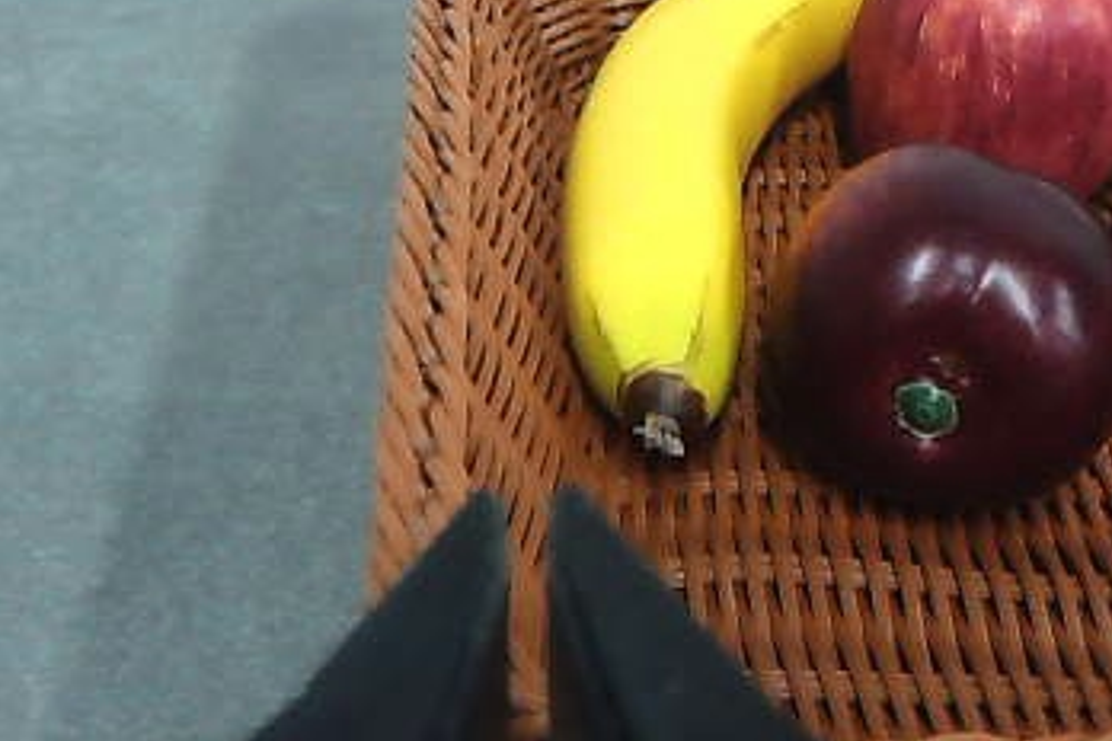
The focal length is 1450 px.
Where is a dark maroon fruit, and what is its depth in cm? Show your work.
Location: (957, 301)
Opposite edges: (910, 504), (996, 163)
Size in the image = √((996 − 910)² + (504 − 163)²) = 352 px
True size ≈ 6.2 cm
Depth = focal length × true size ÷ size in the image = 1450 × 6.2 ÷ 352 = 25.5 cm
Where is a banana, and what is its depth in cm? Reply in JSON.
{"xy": [707, 68], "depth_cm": 32.8}
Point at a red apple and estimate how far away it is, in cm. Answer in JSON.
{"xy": [1011, 36], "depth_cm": 30.8}
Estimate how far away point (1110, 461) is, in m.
0.280
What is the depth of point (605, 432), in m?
0.280
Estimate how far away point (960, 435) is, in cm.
24.3
